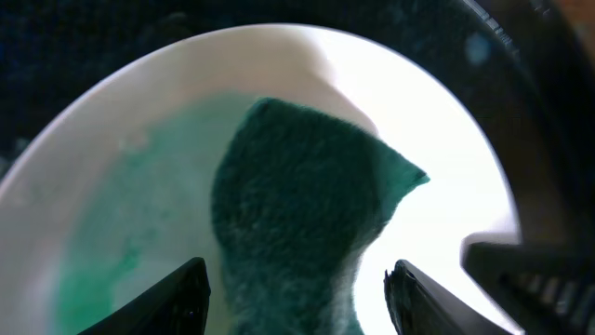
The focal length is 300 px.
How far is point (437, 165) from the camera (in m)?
0.135
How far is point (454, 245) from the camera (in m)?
0.136
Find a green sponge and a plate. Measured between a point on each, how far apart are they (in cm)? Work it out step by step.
Green sponge: pixel (297, 186), depth ~ 11.8 cm
Plate: pixel (446, 186), depth ~ 13.6 cm
Offset across the image ~ 6.7 cm
Depth offset = 13.6 - 11.8 = 1.8 cm
Distance = sqrt(offset across the image**2 + depth offset**2) = sqrt(6.7**2 + 1.8**2) = 6.9 cm
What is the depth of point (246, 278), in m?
0.111
